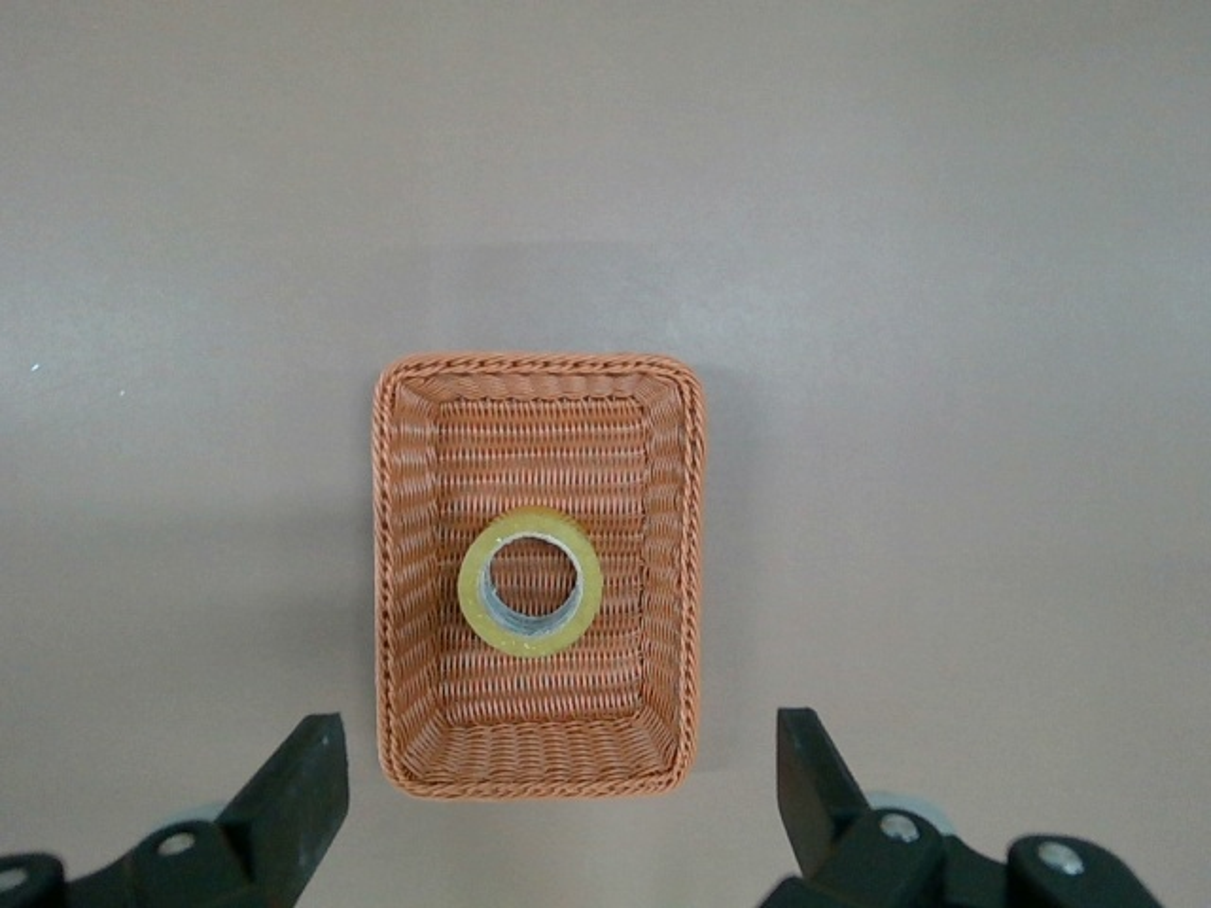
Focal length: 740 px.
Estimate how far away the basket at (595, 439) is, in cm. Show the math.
Physical size ≈ 33.9 cm
Edge pixels: (538, 356), (538, 797)
Size in pixels = 797 - 356 = 441 px
Depth = focal length * physical size / size in pixels = 740 * 33.9 / 441 = 56.9 cm
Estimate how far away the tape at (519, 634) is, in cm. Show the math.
Physical size ≈ 11.5 cm
Edge pixels: (479, 636), (583, 531)
Size in pixels = sqrt((583 - 479)^2 + (636 - 531)^2) = 148 px
Depth = focal length * physical size / size in pixels = 740 * 11.5 / 148 = 57.5 cm
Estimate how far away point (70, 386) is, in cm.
58.2
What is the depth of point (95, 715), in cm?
60.4
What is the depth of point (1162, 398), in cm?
61.9
